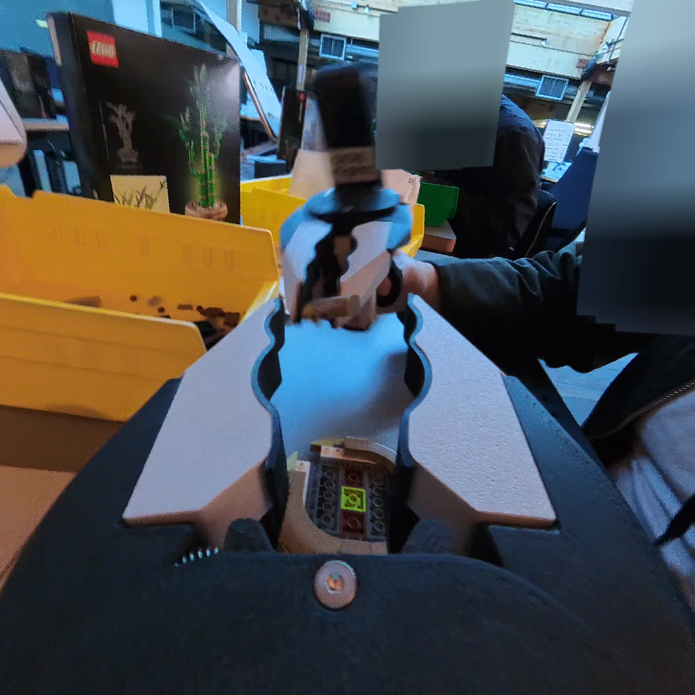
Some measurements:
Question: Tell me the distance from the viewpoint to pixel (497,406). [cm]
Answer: 8.5 cm.

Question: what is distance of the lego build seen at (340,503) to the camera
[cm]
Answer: 23.1 cm.

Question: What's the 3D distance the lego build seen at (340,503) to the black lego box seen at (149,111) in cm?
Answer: 46.2 cm.

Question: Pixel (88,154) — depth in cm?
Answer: 39.0 cm.

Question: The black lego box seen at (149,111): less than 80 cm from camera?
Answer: Yep.

